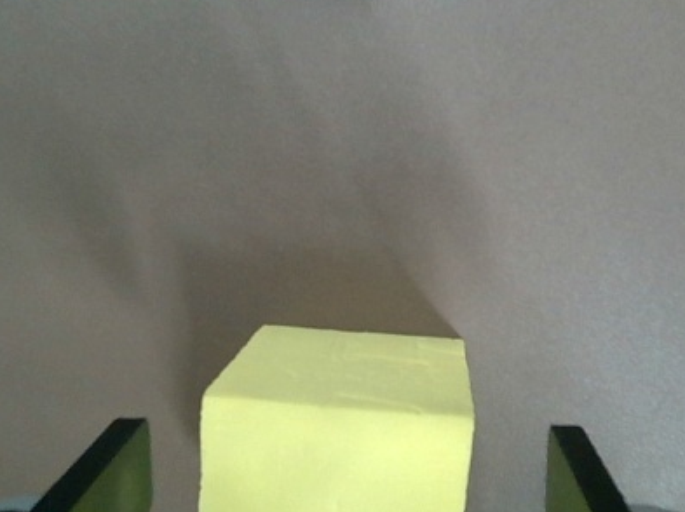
Query: How would you describe where the yellow block located at (337, 474) is, relative to the fingers, on all three gripper axes? Tell me briefly.
Result: 0.003 m left, 0.001 m down and 0.006 m back, gripper frame.
